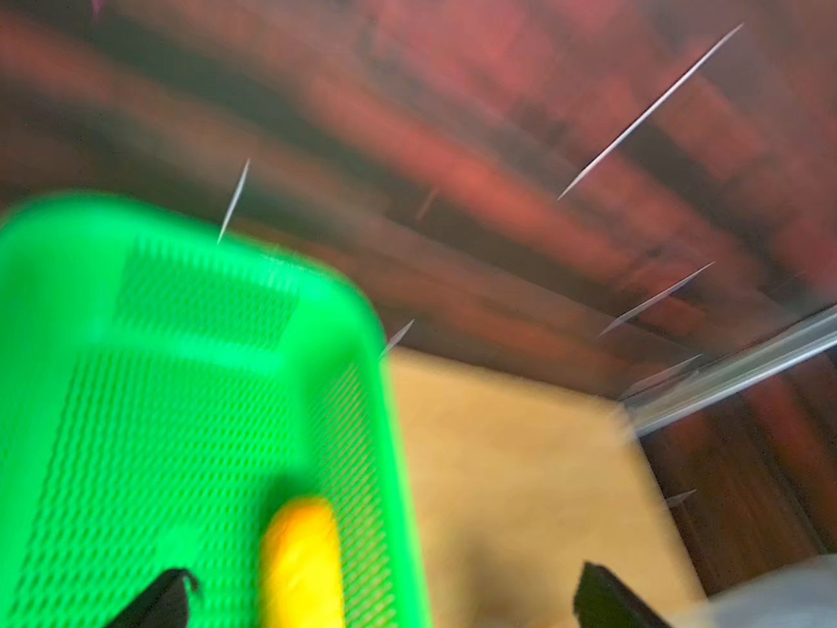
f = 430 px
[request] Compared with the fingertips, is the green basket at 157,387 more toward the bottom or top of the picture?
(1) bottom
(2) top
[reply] (2)
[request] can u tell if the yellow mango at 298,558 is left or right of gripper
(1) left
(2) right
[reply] (1)
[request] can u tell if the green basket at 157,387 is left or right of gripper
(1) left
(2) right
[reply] (1)
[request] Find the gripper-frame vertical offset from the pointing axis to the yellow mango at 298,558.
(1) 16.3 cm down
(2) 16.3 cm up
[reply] (1)
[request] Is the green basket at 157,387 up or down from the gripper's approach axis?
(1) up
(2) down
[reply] (2)
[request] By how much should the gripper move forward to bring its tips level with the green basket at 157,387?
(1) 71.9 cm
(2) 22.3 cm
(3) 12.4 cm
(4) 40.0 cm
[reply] (2)
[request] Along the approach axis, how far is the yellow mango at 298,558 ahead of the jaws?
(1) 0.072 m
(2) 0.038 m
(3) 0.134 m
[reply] (3)
